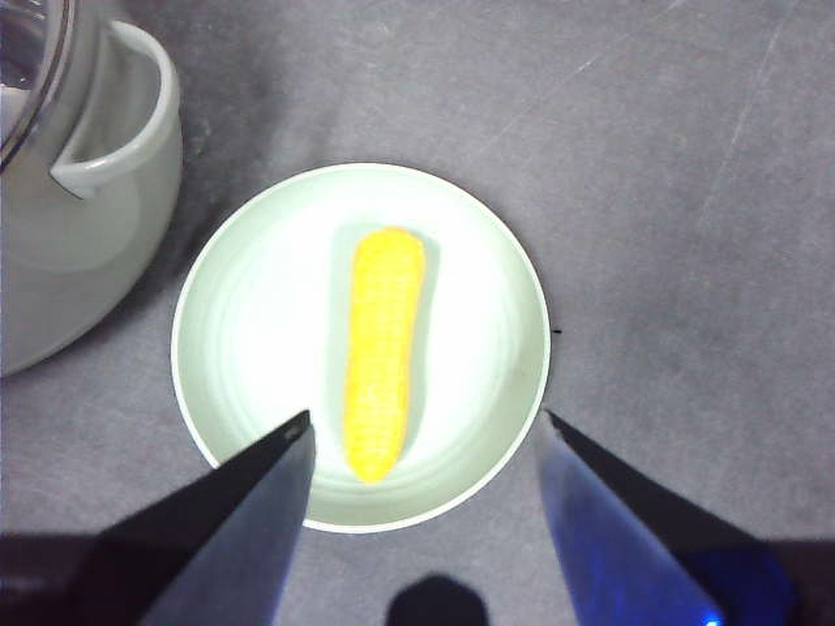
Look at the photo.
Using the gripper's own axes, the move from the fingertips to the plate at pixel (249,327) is 0.101 m to the left, 0.058 m down and 0.195 m forward.
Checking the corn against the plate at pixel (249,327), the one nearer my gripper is the corn.
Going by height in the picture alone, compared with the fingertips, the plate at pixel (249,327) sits higher.
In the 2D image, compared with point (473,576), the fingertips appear higher.
